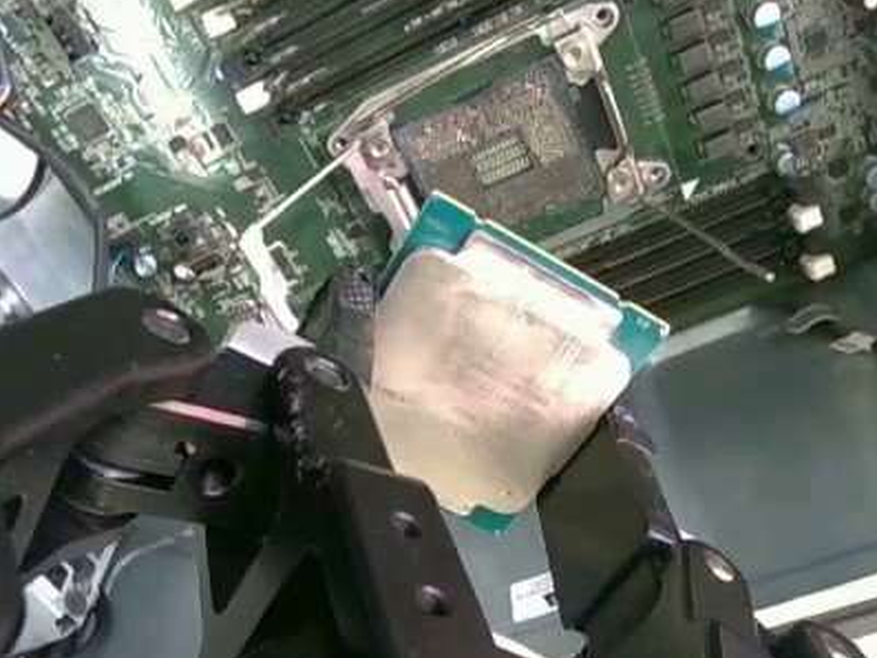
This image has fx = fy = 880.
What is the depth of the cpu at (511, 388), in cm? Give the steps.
Real size ≈ 4.2 cm
Edge pixels: (376, 308), (589, 434)
Apparent size = √((589 − 376)² + (434 − 308)²) = 247 px
Depth = focal length × real size / apparent size = 880 × 4.2 / 247 = 15.0 cm
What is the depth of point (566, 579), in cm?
14.0
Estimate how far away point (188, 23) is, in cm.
27.7
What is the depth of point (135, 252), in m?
0.323
